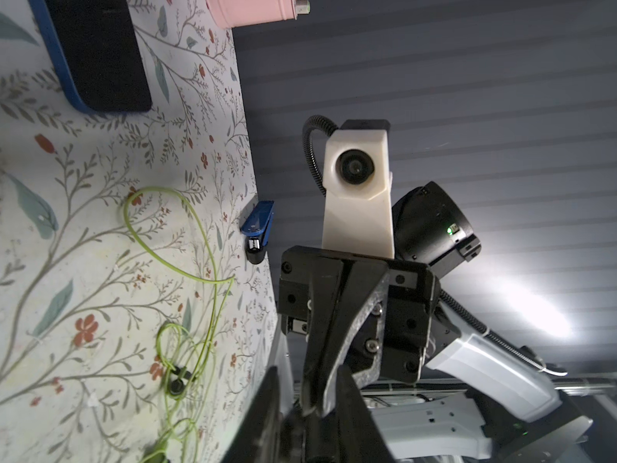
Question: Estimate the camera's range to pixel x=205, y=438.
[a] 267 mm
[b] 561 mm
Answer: a

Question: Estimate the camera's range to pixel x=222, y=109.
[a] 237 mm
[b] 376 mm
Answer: b

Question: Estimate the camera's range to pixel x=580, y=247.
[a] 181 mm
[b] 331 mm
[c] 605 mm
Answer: c

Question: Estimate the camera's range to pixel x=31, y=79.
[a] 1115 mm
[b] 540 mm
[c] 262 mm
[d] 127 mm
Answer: d

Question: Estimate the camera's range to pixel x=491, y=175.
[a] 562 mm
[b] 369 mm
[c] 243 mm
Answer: a

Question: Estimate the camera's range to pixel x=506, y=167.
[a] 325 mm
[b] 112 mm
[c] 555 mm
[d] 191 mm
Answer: c

